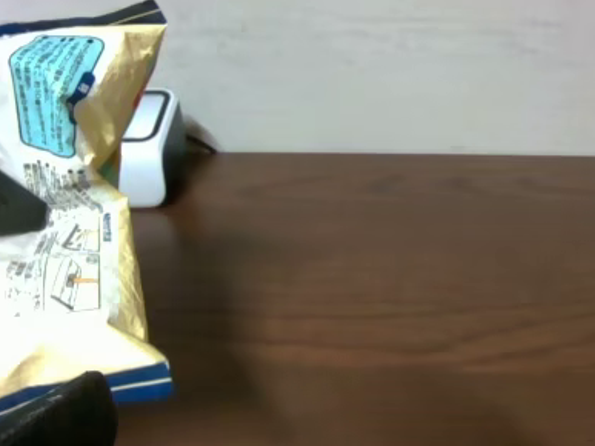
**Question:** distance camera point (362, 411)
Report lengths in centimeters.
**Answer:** Somewhere near 28.1 centimeters.

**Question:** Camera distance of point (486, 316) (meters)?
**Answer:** Its depth is about 0.337 meters.

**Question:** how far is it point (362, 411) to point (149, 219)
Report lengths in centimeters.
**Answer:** Close to 29.6 centimeters.

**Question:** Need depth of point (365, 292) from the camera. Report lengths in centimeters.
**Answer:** Maybe 37.1 centimeters.

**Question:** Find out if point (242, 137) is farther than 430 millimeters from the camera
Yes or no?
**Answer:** Yes

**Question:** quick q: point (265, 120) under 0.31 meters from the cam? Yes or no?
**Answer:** No

